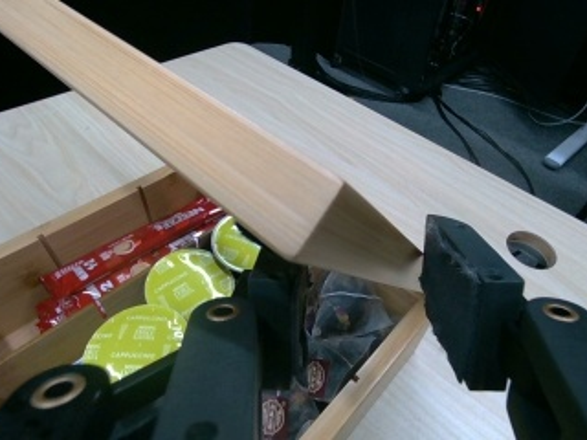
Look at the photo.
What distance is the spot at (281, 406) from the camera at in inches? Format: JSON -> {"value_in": 8.1}
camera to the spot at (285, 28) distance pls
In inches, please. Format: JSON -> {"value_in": 68.5}
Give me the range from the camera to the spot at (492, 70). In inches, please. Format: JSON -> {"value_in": 79.1}
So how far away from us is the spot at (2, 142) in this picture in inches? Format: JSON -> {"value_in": 18.0}
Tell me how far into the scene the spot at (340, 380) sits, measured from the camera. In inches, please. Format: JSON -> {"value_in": 8.5}
